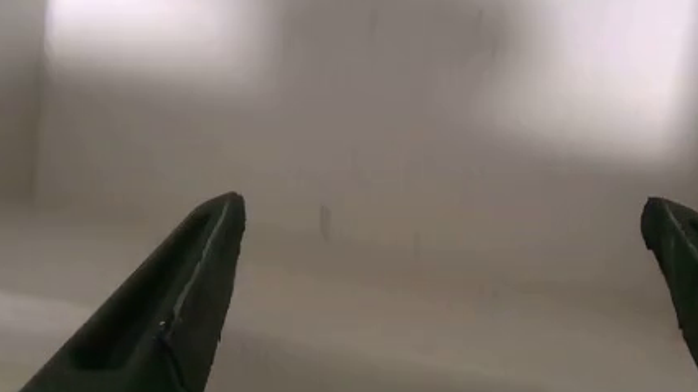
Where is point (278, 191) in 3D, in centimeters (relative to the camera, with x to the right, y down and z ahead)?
(-3.3, -0.2, 26.7)

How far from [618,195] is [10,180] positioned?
0.948 ft

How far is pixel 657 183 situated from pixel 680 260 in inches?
6.36

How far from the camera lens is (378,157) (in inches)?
10.21

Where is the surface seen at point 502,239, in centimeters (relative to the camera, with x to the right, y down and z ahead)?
(7.6, 2.1, 25.4)

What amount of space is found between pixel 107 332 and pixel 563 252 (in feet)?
0.717

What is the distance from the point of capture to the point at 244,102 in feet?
0.874

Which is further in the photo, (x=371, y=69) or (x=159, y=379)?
(x=371, y=69)

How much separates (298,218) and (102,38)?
12.7 centimetres

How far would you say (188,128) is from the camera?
0.891 ft

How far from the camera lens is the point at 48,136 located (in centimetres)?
28.3

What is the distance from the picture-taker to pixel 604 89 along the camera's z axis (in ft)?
0.790

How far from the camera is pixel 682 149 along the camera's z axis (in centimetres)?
23.5

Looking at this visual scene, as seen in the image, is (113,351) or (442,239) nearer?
(113,351)

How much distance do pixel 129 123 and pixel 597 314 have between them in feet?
0.816

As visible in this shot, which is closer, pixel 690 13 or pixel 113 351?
pixel 113 351

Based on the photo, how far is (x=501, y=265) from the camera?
25.6 cm

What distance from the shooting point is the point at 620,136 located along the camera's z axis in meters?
0.241

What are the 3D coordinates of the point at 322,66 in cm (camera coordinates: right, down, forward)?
(-1.1, -6.1, 25.9)

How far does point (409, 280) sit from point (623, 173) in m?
0.115

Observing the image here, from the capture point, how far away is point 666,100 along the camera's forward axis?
23.5 cm
